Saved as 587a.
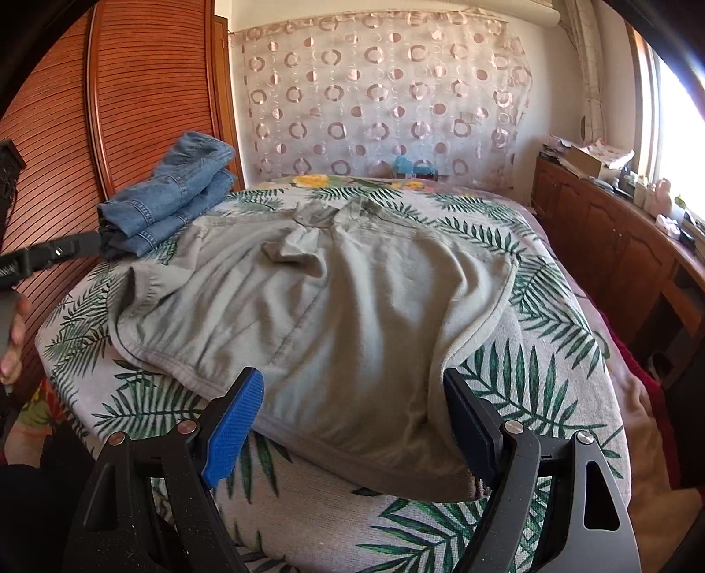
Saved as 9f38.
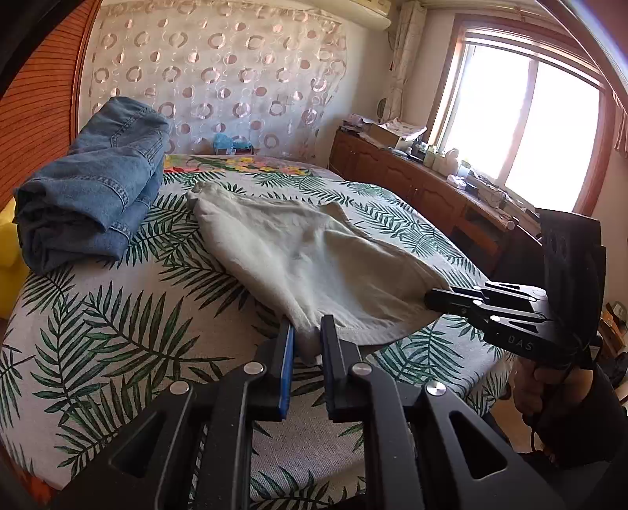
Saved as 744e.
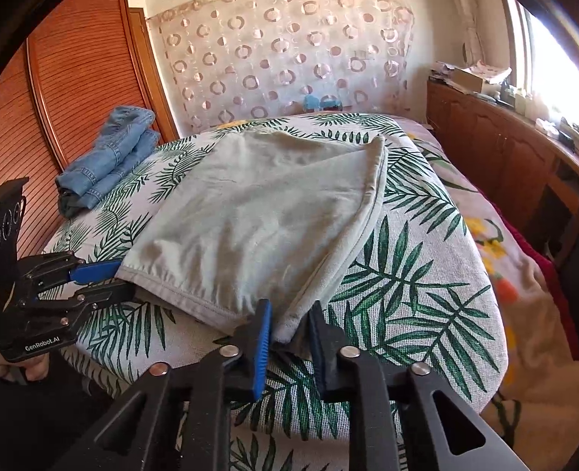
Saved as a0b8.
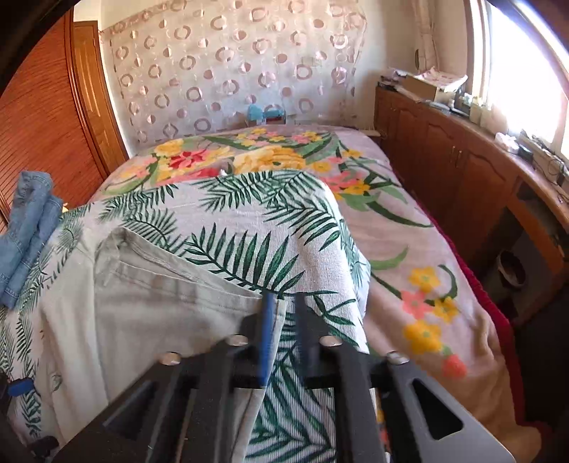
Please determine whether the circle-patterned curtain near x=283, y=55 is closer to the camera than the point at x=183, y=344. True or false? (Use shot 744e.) False.
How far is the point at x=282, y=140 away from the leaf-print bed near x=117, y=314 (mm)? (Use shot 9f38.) ~2104 millimeters.
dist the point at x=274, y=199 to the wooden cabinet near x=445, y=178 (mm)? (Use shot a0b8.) ~1182 millimeters.
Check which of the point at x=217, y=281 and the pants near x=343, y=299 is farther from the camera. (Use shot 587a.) The point at x=217, y=281.
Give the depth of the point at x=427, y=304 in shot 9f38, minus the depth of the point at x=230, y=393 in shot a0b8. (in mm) 120 millimeters.
